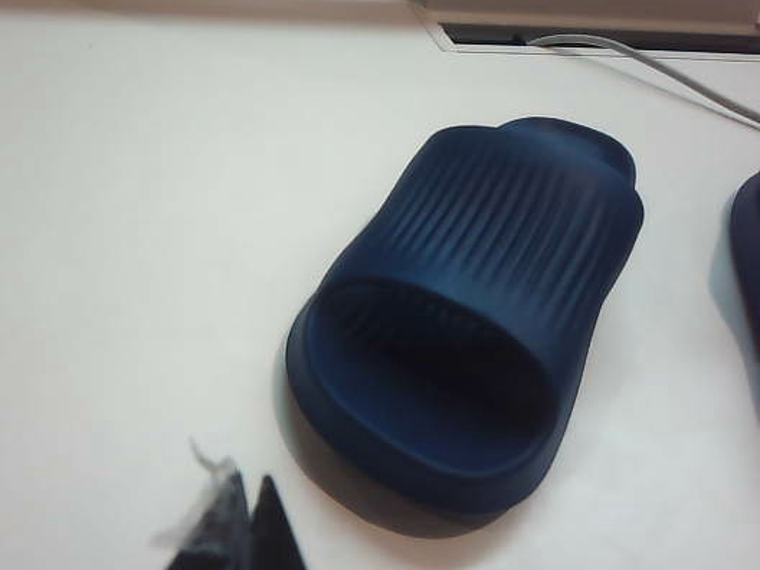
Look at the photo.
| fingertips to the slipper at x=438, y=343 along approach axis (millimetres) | 135 |
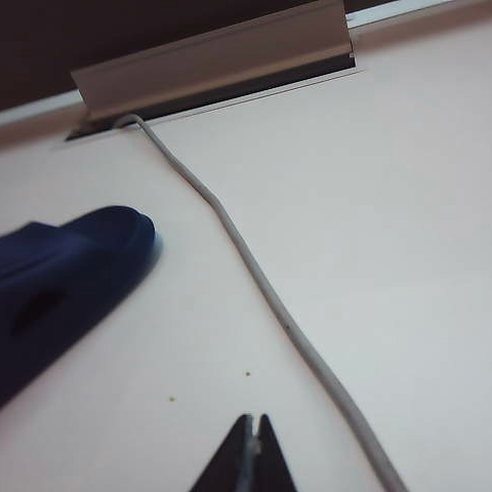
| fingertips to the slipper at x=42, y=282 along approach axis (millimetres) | 163 |
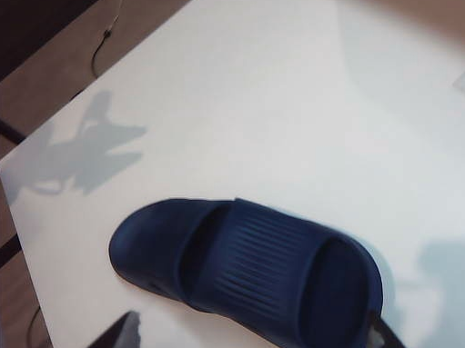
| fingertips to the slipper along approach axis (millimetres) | 185 |
